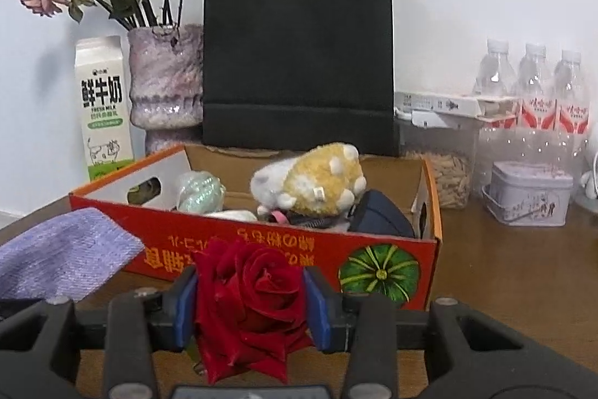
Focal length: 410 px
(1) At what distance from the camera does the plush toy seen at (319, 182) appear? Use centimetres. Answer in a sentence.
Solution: Relative to the camera, the plush toy seen at (319, 182) sits at a depth of 33.4 centimetres.
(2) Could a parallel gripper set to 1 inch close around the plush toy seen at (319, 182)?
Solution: No.
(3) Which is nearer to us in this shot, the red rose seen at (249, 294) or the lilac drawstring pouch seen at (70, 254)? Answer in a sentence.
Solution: Between the lilac drawstring pouch seen at (70, 254) and the red rose seen at (249, 294), the nearer to the camera turns out to be the red rose.
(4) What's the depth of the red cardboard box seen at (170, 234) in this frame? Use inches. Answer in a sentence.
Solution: From the lens, the red cardboard box seen at (170, 234) is about 13.0 inches away.
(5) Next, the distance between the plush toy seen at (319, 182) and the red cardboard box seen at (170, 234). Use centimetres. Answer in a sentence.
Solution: The red cardboard box seen at (170, 234) lies at a distance from the plush toy seen at (319, 182) of about 13.1 centimetres.
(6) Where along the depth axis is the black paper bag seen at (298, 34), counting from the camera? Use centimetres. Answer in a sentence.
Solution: The z-distance from the camera to the black paper bag seen at (298, 34) is 48.7 centimetres.
